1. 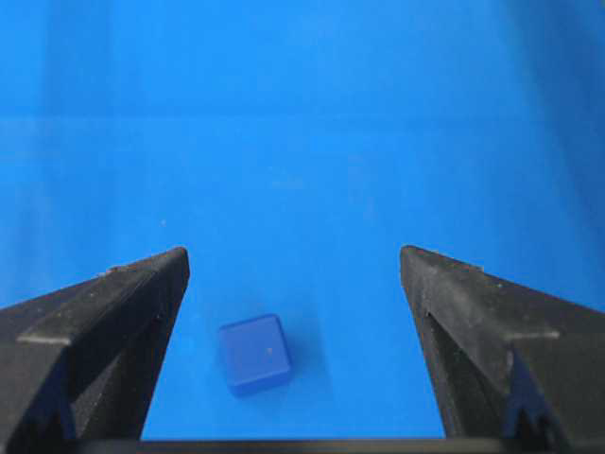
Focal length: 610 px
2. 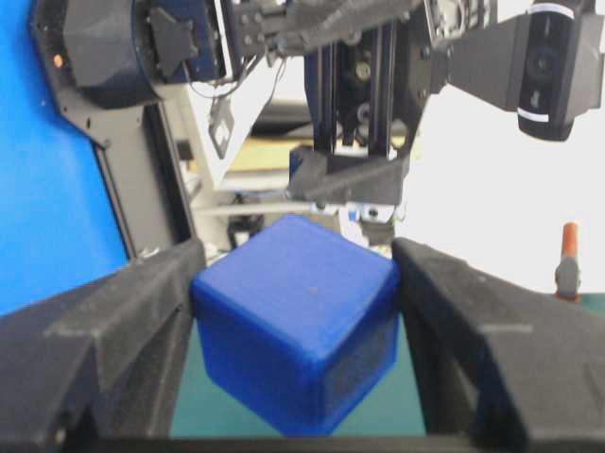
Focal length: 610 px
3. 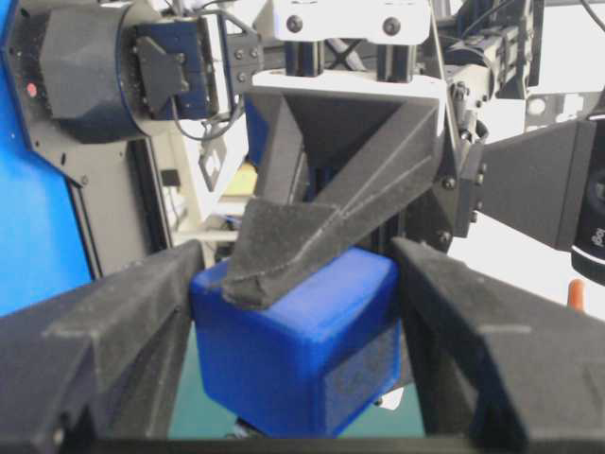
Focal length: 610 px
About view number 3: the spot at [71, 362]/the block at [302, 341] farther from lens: The block at [302, 341]
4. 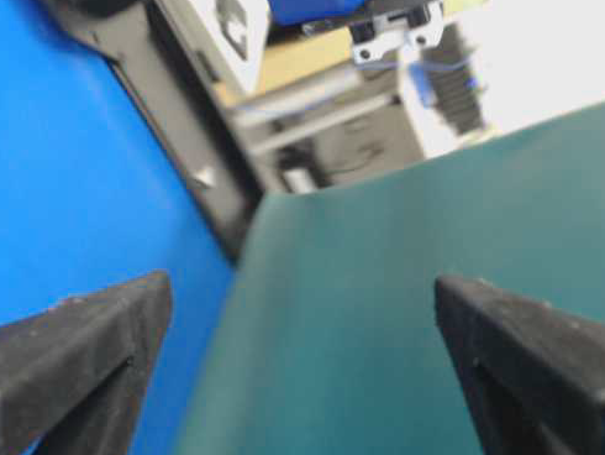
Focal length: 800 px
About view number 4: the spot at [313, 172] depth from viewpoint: 231 centimeters
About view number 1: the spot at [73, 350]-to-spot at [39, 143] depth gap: 39 centimeters
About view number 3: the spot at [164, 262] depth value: 13 centimeters
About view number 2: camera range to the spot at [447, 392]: 12 centimeters
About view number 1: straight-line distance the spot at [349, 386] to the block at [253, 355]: 8 centimeters
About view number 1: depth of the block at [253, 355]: 38 centimeters
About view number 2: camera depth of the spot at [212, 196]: 207 centimeters
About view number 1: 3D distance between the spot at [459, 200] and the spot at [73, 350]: 43 centimeters
